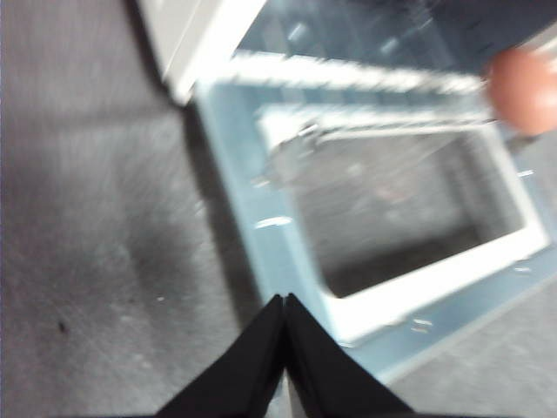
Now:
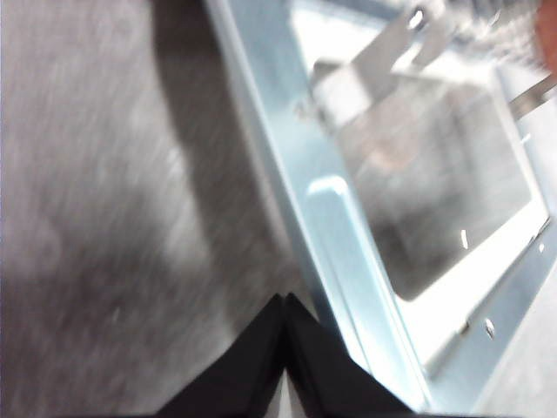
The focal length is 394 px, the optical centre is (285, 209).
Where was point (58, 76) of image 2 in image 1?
[130, 166]
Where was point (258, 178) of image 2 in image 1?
hidden
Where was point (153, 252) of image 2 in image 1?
[184, 263]
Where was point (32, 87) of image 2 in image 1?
[116, 174]
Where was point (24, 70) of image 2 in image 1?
[112, 165]
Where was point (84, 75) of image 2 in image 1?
[144, 164]
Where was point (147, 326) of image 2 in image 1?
[179, 308]
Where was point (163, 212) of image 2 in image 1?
[191, 239]
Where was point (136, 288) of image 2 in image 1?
[173, 285]
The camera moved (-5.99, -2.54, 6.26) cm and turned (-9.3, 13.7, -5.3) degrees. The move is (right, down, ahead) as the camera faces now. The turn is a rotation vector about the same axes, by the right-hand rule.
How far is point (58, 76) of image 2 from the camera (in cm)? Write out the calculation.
Match in image 1: (130, 166)
Lens distortion: small
Corrected for the turn = (130, 166) rotated by (9.3, -13.7, 5.3) degrees = (7, 66)
Disparity in x = 7 − 58 = -51 px
Pixels from centre = 7 − 285 = -278 px
Depth = (focal length × move right − pixels from centre × move ahead) / disparity = (394 × (-5.99) − (-278) × 6.26) / (-51) = (-2360.06 − (-1740.28)) / (-51) = -619.78 / (-51) = 12.2 cm
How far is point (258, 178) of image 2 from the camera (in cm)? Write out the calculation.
Match in image 1: hidden, so can't triangulate
Depth by eye ≈ 17.2 cm
